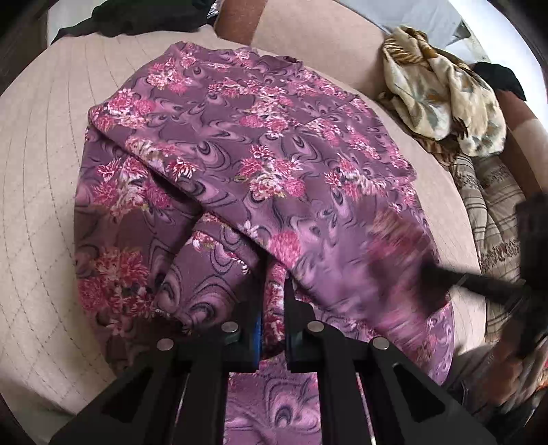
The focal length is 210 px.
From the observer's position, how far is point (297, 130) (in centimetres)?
21.3

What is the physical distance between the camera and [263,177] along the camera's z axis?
156 millimetres

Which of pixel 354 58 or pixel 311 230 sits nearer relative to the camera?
pixel 311 230

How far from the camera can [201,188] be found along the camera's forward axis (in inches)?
4.96

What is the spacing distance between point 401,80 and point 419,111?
0.091m

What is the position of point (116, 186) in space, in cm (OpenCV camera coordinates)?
(-10.7, -3.0, 11.4)

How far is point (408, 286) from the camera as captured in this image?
6.97 inches

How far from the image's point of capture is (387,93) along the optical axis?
0.424 m

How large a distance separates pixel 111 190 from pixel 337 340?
158mm

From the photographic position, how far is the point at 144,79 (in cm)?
14.8

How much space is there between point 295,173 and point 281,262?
0.275ft

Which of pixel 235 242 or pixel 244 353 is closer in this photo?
pixel 244 353

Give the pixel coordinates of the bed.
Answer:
(45, 191)

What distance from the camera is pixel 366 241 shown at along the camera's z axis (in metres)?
0.179

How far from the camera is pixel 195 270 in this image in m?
0.108

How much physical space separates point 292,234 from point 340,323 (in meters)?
0.079

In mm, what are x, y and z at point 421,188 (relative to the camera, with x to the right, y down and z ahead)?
(286, -80, 327)

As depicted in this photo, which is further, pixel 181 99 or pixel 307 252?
pixel 181 99
